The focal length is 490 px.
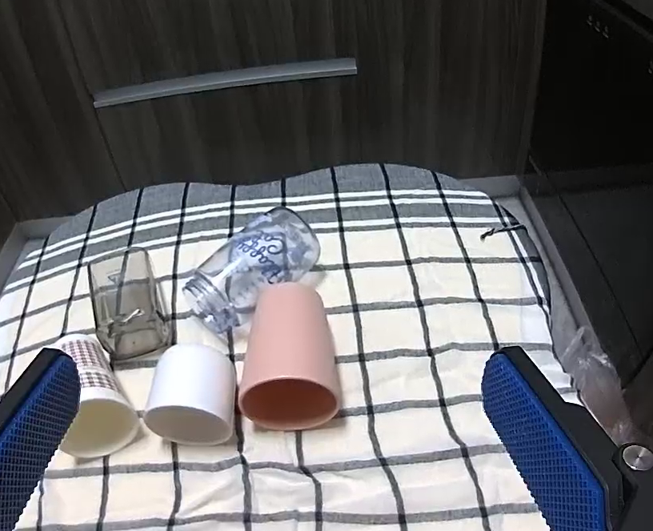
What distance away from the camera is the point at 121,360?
0.427 metres

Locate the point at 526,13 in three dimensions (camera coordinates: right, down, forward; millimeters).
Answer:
(430, -507, 867)

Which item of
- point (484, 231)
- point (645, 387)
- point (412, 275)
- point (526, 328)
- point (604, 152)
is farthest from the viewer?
point (604, 152)

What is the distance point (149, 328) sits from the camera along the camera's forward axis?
0.420 m

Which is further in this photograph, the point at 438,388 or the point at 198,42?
the point at 198,42

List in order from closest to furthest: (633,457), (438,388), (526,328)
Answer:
(633,457) → (438,388) → (526,328)

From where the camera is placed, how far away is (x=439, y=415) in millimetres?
376

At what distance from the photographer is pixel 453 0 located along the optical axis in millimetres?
854

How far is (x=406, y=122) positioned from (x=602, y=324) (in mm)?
603

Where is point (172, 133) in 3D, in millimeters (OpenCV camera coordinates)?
(-348, -297, 1049)

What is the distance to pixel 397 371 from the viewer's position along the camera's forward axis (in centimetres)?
40.9

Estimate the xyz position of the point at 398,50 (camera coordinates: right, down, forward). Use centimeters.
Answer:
(15.6, -43.5, 93.7)

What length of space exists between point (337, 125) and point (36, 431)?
1037 mm

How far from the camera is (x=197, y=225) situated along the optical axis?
55.5 centimetres

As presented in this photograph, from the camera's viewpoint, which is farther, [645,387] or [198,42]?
[198,42]

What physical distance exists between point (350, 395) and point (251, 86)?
2.542ft

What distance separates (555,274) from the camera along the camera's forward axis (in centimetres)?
100.3

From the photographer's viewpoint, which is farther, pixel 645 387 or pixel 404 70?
pixel 404 70

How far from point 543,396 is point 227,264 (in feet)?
1.165

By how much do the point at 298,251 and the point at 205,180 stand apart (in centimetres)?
78.1

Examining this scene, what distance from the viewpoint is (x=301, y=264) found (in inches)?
17.63

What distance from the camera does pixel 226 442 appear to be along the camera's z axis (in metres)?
0.372

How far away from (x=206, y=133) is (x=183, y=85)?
129 millimetres
